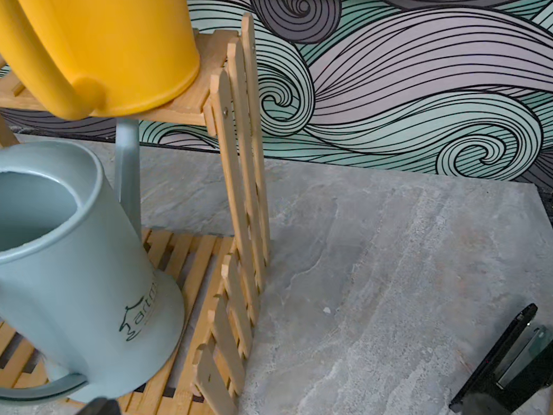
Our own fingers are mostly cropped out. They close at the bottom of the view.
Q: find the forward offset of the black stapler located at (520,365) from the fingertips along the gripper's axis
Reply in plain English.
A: About 8.1 inches along the axis.
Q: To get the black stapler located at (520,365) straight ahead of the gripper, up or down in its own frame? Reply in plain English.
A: Move down.
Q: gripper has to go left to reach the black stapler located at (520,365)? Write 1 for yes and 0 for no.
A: 0
